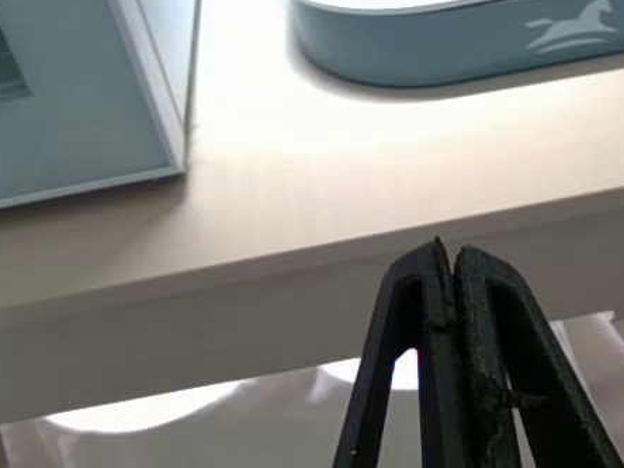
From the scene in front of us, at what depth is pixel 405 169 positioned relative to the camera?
0.53 meters

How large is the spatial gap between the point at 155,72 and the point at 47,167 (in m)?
0.08

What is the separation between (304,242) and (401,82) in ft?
0.50

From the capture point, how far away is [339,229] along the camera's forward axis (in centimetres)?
49.6

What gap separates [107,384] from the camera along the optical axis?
1.809 feet

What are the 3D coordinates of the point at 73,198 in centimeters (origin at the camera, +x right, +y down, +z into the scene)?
(-14.3, -1.9, 56.4)

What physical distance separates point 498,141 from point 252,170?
14.6 cm

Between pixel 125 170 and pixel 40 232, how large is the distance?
6.3cm

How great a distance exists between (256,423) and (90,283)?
30.0 centimetres

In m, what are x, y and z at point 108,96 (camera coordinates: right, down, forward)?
(-0.109, -0.073, 0.510)

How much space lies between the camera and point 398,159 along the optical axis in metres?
0.54

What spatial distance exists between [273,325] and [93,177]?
0.440 feet

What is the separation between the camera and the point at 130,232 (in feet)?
1.74

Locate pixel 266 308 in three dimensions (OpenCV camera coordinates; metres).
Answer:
(-0.026, 0.043, 0.517)

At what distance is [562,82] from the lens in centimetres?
56.4

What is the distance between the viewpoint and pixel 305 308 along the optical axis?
0.52 m

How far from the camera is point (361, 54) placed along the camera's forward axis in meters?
0.59

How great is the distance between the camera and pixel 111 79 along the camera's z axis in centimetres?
50.4
